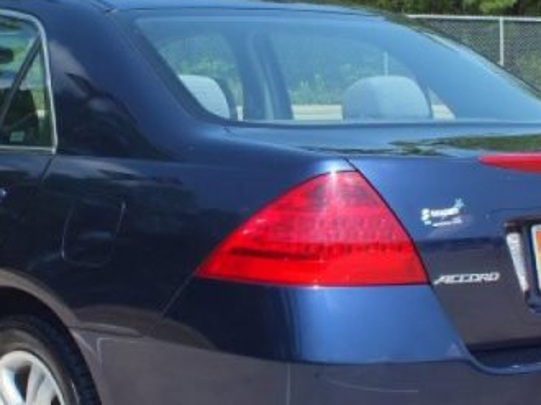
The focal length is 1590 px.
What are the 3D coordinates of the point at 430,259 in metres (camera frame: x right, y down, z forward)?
(0.40, 0.14, 4.02)

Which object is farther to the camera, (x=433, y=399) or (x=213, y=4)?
(x=213, y=4)

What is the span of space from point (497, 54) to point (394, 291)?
99.6 ft

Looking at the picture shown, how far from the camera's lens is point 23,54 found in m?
4.93

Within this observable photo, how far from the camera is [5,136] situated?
15.9ft

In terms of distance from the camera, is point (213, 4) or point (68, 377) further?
point (213, 4)

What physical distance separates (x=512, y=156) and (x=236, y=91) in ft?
3.03

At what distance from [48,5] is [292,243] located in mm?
1472

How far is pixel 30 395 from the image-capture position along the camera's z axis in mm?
4526

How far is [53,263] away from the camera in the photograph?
14.4 feet

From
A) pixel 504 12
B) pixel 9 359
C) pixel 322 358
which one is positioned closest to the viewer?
pixel 322 358

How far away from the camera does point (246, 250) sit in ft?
13.1

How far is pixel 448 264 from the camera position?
4037 millimetres

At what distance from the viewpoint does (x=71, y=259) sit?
4352 millimetres

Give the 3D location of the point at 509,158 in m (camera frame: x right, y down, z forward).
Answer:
(0.63, -0.12, 4.26)

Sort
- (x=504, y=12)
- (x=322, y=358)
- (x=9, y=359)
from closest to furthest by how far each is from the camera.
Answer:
(x=322, y=358), (x=9, y=359), (x=504, y=12)

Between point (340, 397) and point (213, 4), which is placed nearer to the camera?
point (340, 397)

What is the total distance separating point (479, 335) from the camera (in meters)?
4.09

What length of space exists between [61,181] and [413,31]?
1591mm

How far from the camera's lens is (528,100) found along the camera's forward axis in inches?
207

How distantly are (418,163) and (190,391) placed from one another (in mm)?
822

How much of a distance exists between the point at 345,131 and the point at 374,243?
1.78ft

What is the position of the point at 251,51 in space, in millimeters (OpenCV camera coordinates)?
(-60, -470, 5008)
